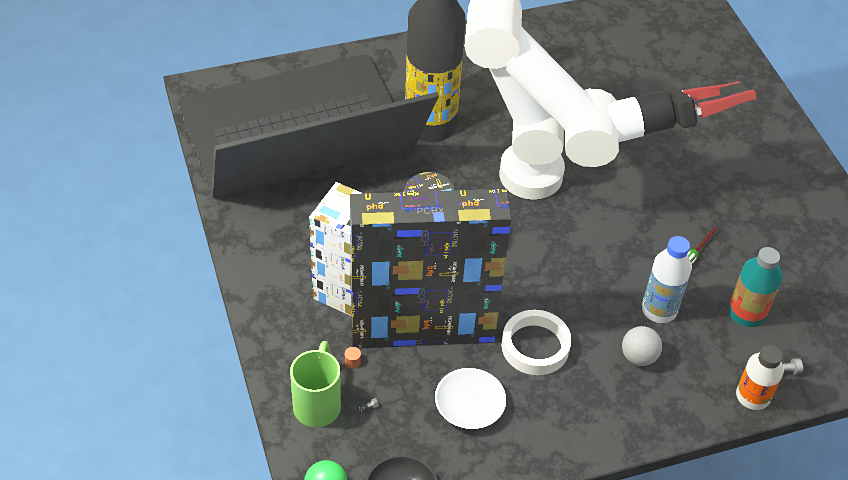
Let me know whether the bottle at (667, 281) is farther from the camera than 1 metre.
yes
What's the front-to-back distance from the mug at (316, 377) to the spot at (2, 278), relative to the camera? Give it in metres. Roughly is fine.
approx. 0.9 metres
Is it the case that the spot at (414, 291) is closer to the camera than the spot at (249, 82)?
yes
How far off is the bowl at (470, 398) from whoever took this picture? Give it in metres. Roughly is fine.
approx. 1.8 metres
